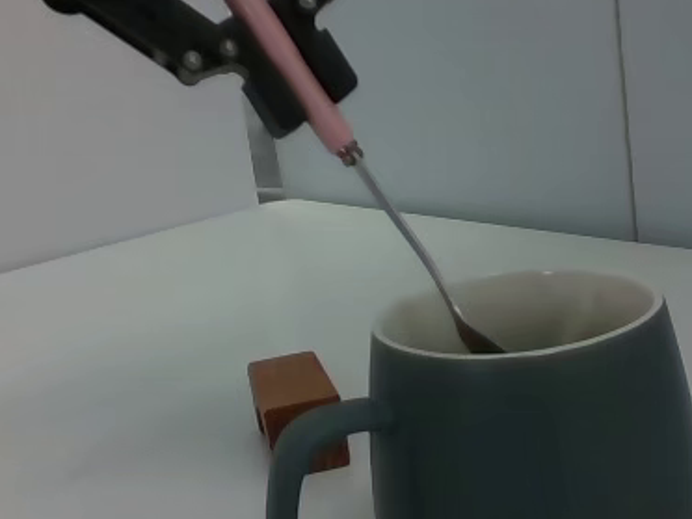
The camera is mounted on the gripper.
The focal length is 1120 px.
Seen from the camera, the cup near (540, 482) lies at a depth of two hundred seventy-three millimetres.
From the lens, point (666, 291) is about five hundred ninety millimetres away.
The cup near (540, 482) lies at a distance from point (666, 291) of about three hundred forty-one millimetres.
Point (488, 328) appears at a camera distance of three hundred thirty-five millimetres.
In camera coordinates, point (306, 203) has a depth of nine hundred eighty-six millimetres.
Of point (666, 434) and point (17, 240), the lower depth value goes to point (666, 434).
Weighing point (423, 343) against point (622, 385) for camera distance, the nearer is point (622, 385).
